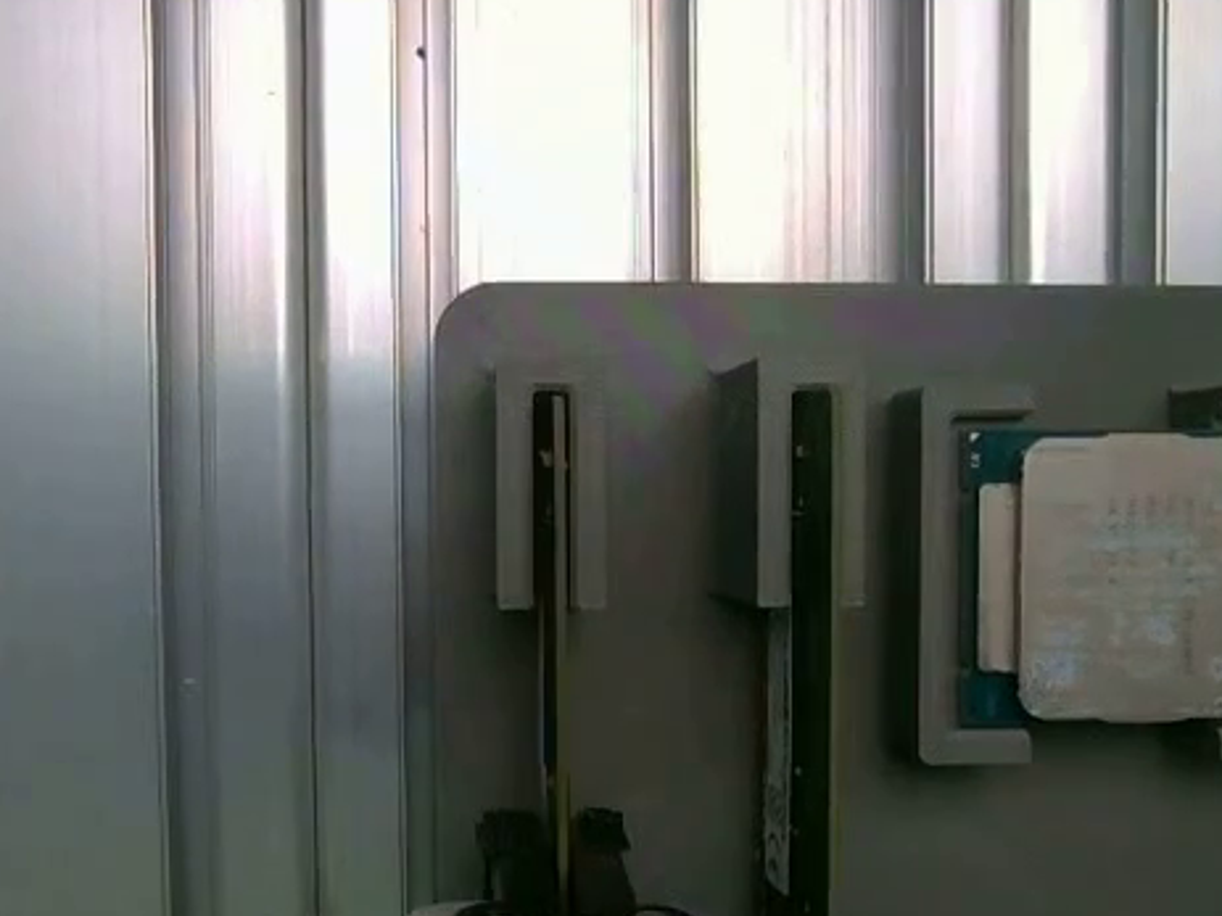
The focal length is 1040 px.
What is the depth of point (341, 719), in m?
0.173
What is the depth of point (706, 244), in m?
0.173
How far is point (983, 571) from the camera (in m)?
0.156
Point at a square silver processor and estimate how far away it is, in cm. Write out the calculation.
Location: (1157, 537)
Opposite edges: (1150, 722), (1156, 437)
Size in the image = sqrt((1156 - 1150)^2 + (722 - 437)^2) = 285 px
Real size: about 4.3 cm
Distance from the camera = focal length * real size / size in the image = 1040 * 4.3 / 285 = 15.7 cm
